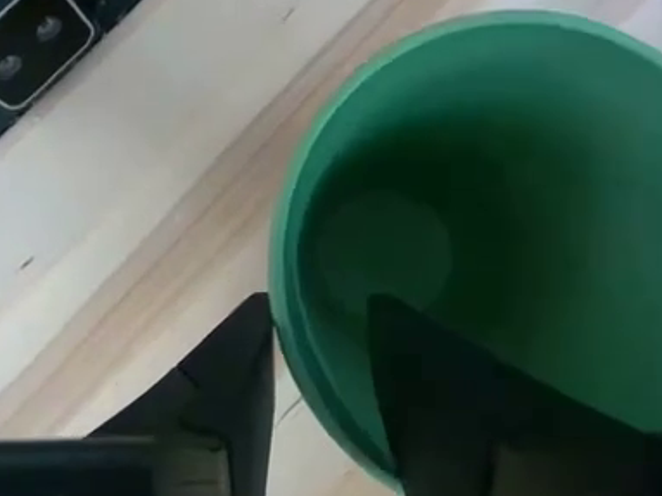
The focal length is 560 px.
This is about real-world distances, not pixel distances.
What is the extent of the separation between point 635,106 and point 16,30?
168 mm

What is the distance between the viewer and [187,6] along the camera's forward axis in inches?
8.21

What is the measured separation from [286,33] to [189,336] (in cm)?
12.1

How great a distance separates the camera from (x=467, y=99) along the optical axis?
0.433ft

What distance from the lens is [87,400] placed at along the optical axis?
205 millimetres

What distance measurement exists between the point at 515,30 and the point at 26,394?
7.88 inches

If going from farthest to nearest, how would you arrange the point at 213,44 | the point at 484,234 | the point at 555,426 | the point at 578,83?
the point at 213,44 > the point at 484,234 > the point at 578,83 > the point at 555,426

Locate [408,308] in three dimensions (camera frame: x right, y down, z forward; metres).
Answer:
(0.013, 0.011, 0.102)

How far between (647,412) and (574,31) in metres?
0.07

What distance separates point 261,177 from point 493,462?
162 millimetres

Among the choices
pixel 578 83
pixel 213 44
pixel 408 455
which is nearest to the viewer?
pixel 408 455

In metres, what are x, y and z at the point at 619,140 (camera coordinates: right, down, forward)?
(0.058, -0.022, 0.119)

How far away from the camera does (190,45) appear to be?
0.21m

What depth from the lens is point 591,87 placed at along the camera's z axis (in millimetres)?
112

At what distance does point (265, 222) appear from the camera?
213mm

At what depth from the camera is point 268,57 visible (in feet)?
0.70

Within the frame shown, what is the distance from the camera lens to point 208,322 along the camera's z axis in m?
0.21

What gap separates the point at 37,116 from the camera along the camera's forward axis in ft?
0.66

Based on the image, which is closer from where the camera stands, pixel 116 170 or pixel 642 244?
pixel 642 244

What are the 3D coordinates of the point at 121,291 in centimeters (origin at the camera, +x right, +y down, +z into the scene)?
(-7.9, 1.6, 20.6)

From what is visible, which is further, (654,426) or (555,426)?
(654,426)

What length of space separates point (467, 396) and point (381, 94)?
0.06 meters

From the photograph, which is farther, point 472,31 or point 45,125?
point 45,125
